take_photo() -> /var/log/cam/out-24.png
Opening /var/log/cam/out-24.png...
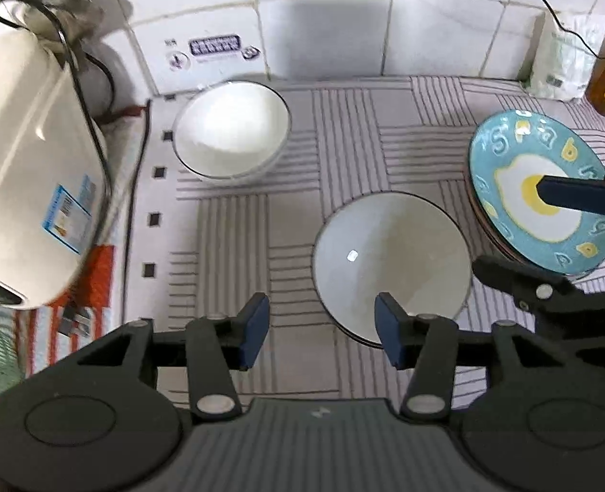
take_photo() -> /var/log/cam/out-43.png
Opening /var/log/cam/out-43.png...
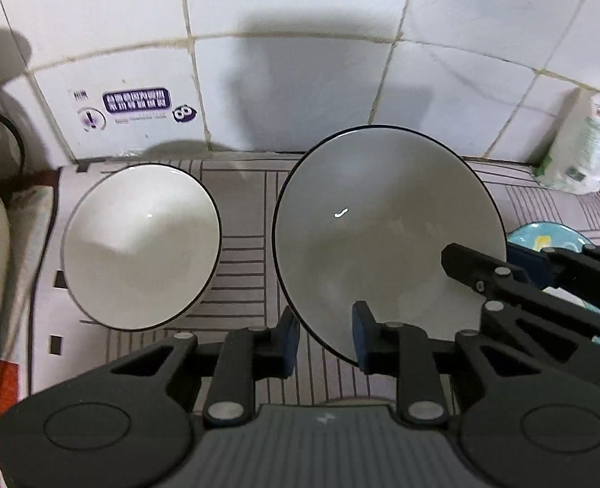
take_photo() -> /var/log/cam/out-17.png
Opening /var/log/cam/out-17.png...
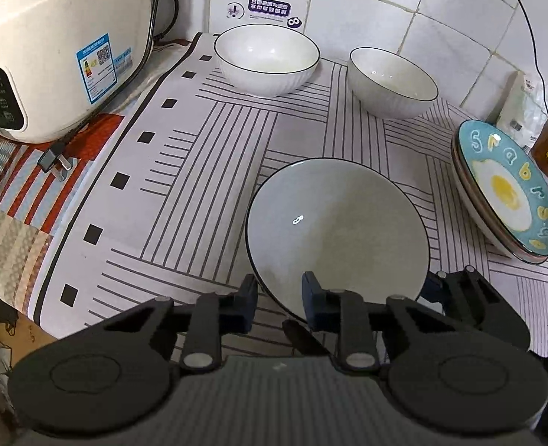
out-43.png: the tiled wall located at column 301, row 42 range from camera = 0.214 m
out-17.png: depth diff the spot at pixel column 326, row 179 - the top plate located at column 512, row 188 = -0.073 m
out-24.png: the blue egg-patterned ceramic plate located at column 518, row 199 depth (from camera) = 0.319 m
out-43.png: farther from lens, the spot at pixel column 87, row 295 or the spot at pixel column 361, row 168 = the spot at pixel column 87, row 295
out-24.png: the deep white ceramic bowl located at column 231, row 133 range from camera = 0.374 m
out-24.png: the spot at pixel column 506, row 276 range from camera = 0.152 m
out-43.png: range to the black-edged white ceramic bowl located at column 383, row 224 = 0.173 m
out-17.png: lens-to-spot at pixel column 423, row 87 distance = 0.288 m
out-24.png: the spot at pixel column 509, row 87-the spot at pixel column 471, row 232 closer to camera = the spot at pixel column 471, row 232
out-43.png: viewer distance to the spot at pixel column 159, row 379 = 0.070 m
